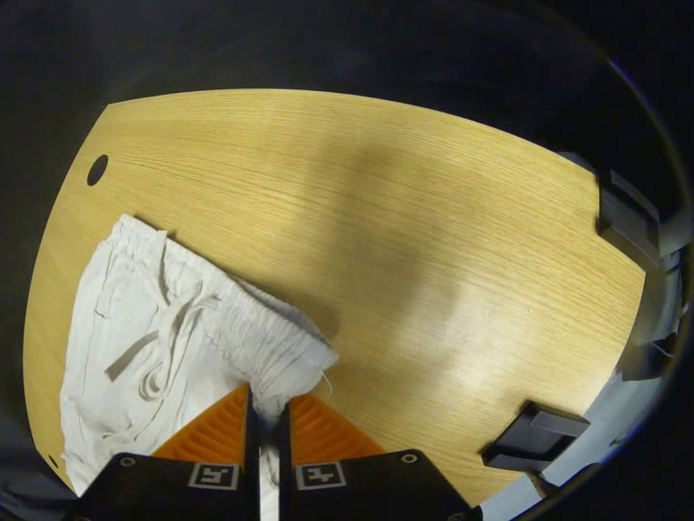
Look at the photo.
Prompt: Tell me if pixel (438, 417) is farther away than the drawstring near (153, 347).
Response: no

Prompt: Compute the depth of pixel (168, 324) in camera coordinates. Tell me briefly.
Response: 18.4 cm or so.

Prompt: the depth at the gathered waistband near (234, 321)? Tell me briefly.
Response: I'd say 17.0 cm.

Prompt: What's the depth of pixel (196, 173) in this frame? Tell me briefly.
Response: That's 22.9 cm.

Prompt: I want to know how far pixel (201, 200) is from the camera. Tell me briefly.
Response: It's about 22.2 cm away.

